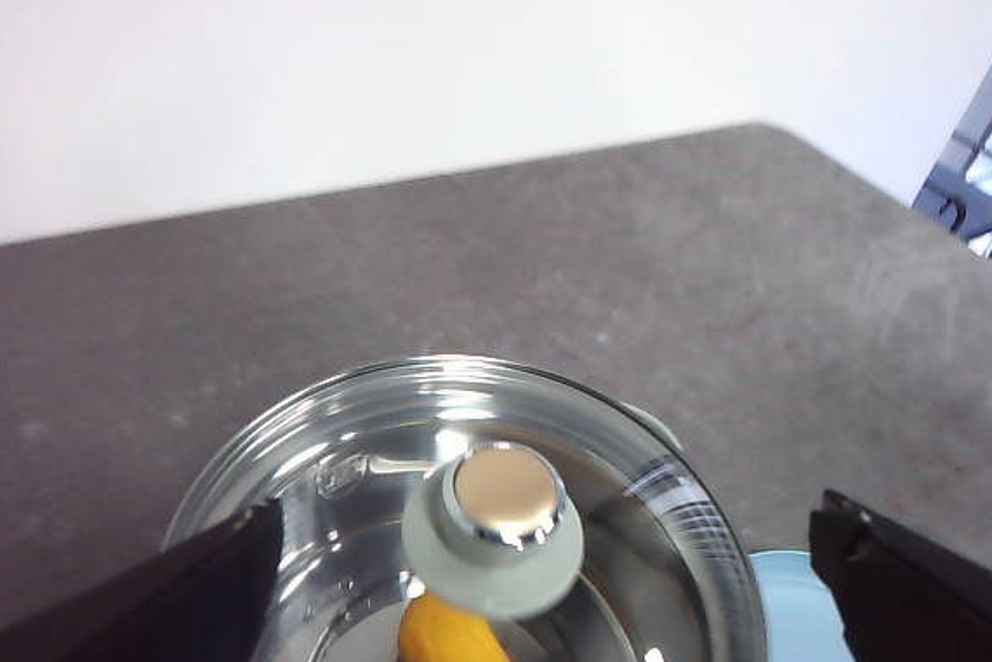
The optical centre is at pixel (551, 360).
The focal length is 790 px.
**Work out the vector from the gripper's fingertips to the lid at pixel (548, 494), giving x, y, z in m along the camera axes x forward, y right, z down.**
[0.159, -0.001, 0.023]

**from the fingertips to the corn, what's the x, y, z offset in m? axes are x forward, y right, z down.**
[0.220, -0.044, 0.104]

